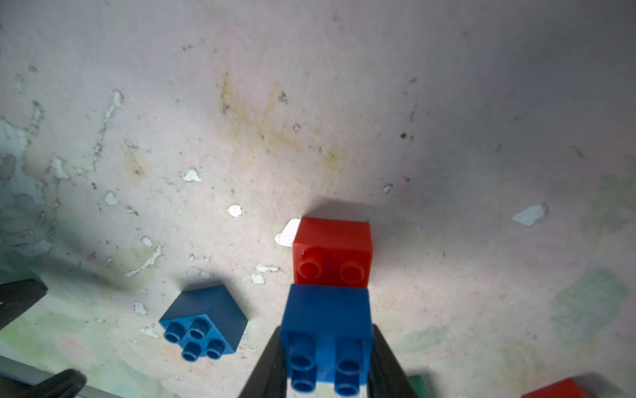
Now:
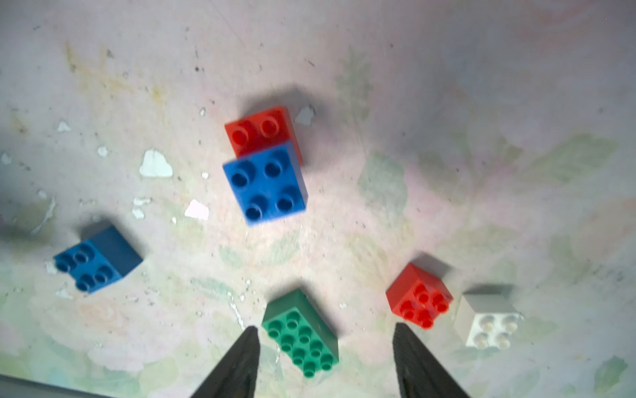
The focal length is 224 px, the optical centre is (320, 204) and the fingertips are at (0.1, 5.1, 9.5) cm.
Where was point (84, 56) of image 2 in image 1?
[246, 95]
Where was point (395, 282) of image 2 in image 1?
[538, 390]
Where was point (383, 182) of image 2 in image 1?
[590, 301]
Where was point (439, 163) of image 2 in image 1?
out of view
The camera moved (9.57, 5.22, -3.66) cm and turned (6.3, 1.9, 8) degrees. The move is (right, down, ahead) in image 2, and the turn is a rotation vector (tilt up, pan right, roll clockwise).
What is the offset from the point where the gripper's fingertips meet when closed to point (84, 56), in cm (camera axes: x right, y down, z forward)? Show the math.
Same point in image 1: (246, 95)
Lens distortion: small
Corrected for the turn = (246, 95) rotated by (-6.3, -1.9, -8) degrees = (229, 134)
Parallax in x = 229 - 84 = 145 px
Pixels from centre = 229 - 320 = -91 px
Depth = (focal length * move right - pixels from centre * move ahead) / parallax = (224 * 9.57 - (-91) * (-3.66)) / 145 = (2143.68 - 333.06) / 145 = 1810.62 / 145 = 12.5 cm
Right of the camera ~ -13.2 cm
Down from the camera ~ -7.7 cm
From the fingertips = (right, down, depth) - fingertips = (-13.2, -7.7, 12.5) - (0.1, 5.1, 9.5) = (-13.3, -12.8, 3.0) cm
Between the fingers? no
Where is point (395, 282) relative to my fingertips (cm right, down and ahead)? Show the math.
Same point in image 1: (538, 390)
Lens distortion: small
Corrected for the turn = (538, 390) rotated by (-6.3, -1.9, -8) degrees = (570, 393)
Parallax in x = 570 - 395 = 175 px
Pixels from centre = 570 - 320 = 250 px
Depth = (focal length * move right - pixels from centre * move ahead) / parallax = (224 * 9.57 - 250 * (-3.66)) / 175 = (2143.68 - (-915)) / 175 = 3058.68 / 175 = 17.5 cm
Right of the camera ~ 5.8 cm
Down from the camera ~ 5.6 cm
From the fingertips = (right, down, depth) - fingertips = (5.8, 5.6, 17.5) - (0.1, 5.1, 9.5) = (5.7, 0.5, 8.0) cm
Between the fingers? no
